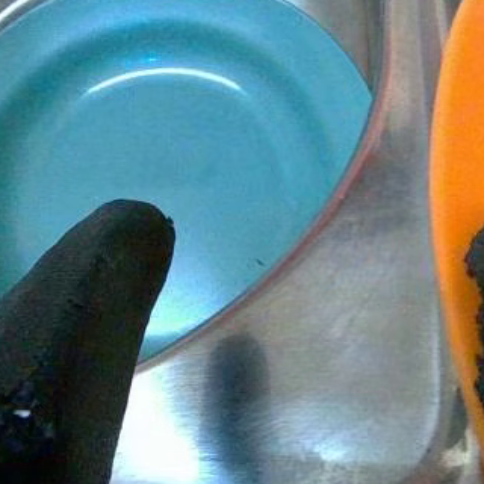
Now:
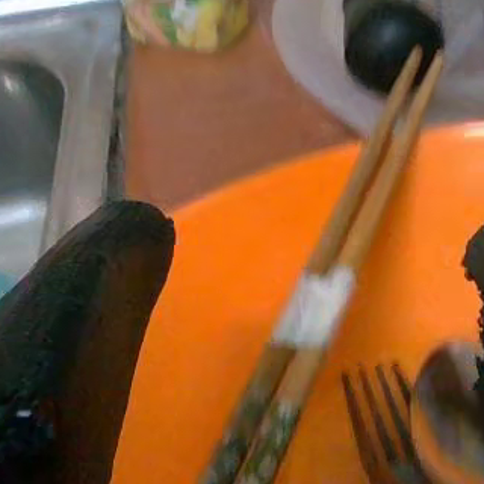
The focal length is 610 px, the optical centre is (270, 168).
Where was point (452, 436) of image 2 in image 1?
out of view
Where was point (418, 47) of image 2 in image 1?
out of view
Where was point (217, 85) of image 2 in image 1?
out of view
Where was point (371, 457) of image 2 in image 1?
out of view
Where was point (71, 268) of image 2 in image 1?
on the gripper
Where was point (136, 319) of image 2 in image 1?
on the gripper
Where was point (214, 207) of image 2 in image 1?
out of view
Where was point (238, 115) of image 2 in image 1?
out of view
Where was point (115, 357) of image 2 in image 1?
on the gripper
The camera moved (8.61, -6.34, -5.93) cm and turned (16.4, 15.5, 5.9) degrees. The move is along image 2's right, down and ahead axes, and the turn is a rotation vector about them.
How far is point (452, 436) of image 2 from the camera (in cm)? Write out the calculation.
Match in image 1: out of view, so can't triangulate
Depth ≈ 16.9 cm
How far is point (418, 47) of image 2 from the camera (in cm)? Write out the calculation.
Match in image 1: out of view, so can't triangulate
Depth ≈ 27.7 cm
